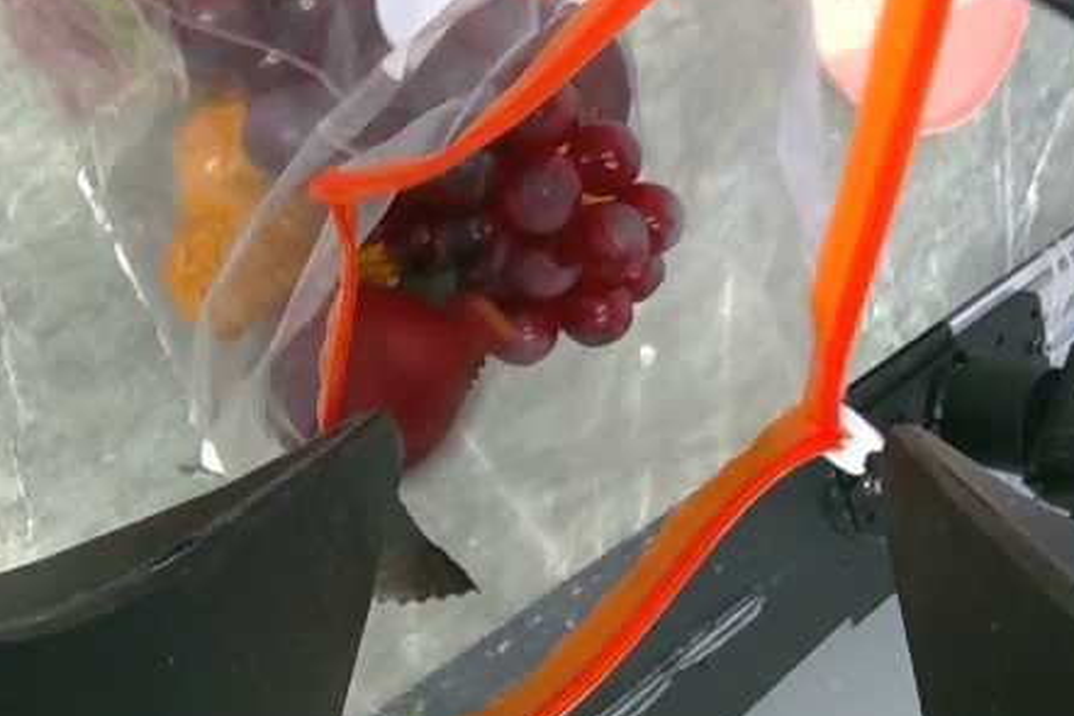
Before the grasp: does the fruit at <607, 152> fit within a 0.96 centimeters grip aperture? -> No
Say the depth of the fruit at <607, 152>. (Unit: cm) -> 26.3 centimeters
